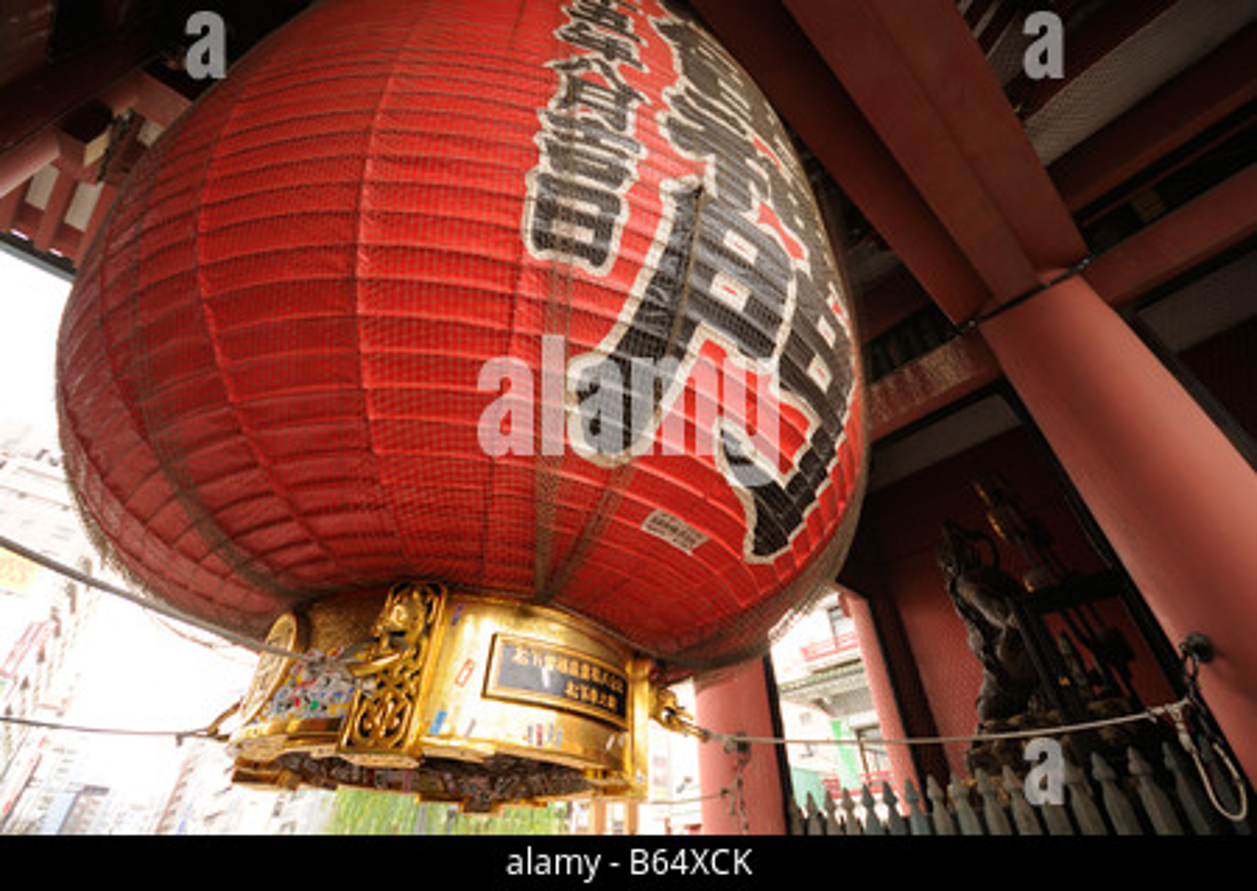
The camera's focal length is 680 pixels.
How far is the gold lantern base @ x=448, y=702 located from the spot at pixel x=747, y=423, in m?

1.27 metres

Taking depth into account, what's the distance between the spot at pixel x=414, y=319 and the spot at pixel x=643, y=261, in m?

0.69 metres

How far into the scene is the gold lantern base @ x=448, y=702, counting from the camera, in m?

2.09 metres

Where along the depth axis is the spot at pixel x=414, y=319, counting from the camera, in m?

1.94 metres

